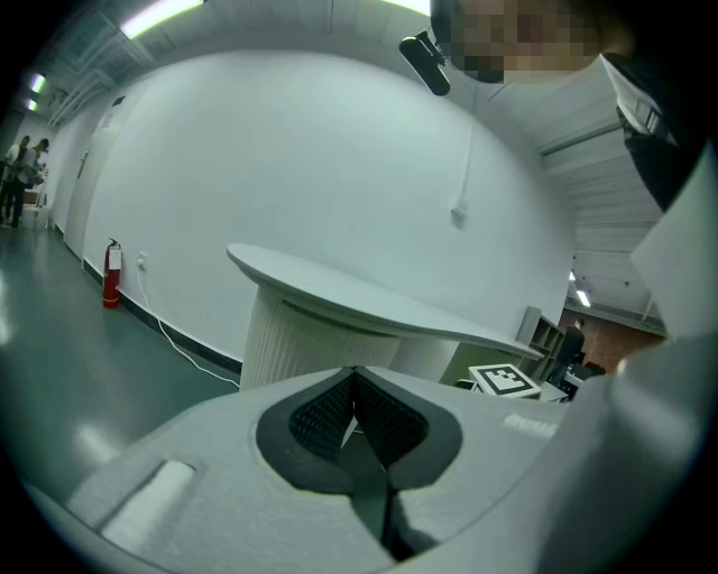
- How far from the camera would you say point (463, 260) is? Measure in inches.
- 34.1 inches.
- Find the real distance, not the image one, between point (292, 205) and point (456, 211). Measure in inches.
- 33.4 inches.
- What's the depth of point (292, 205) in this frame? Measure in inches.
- 28.2 inches.
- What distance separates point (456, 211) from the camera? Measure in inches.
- 31.8 inches.
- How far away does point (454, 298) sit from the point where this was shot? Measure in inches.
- 35.0 inches.
